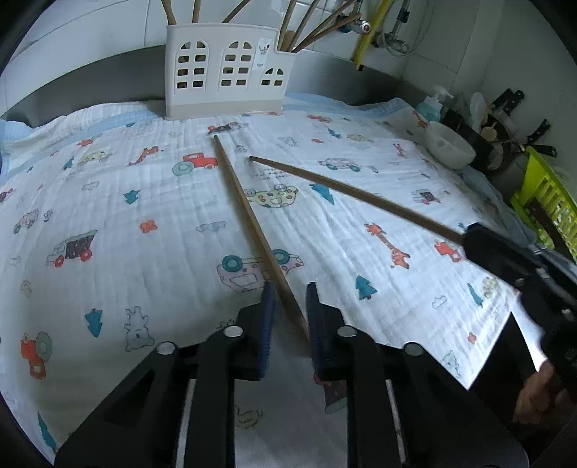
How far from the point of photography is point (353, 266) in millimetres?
158

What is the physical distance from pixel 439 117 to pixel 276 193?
49.7 centimetres

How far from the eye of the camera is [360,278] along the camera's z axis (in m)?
0.15

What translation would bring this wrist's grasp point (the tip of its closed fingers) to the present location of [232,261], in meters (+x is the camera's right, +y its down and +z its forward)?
(-0.037, -0.016, 0.009)

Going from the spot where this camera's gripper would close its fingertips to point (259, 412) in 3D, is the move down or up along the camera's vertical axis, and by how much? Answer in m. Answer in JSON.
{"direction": "down", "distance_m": 0.057}

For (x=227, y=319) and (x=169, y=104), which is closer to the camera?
(x=227, y=319)

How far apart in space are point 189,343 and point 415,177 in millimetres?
333

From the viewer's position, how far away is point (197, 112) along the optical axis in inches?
10.31

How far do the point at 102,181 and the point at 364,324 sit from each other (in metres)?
0.26

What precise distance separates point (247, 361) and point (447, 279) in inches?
7.63

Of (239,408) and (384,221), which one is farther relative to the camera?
(384,221)

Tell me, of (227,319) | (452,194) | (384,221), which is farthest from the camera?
(452,194)

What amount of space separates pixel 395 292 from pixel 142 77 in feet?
1.46

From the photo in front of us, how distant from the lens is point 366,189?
0.23 meters

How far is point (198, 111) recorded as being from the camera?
26.2 centimetres

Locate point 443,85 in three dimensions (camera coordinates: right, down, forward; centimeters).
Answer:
(40.6, -39.2, 38.6)

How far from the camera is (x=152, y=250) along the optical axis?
13.0 centimetres

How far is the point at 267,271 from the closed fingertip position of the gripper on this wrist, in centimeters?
2.0

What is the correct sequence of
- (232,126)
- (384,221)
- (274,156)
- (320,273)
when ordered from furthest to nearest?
(232,126) → (274,156) → (384,221) → (320,273)

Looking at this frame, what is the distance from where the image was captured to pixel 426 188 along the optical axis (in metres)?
0.27

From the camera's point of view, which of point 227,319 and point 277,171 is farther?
point 277,171

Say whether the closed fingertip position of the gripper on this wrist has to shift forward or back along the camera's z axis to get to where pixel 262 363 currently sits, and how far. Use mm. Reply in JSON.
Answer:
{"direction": "back", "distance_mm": 66}

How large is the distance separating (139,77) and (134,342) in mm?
379

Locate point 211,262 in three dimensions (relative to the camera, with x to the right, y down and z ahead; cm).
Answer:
(-5.1, 1.9, 13.5)

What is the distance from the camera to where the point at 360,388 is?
0.05 meters

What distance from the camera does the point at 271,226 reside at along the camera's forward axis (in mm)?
166

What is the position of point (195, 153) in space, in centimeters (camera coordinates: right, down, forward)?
(-9.9, -8.3, 20.7)
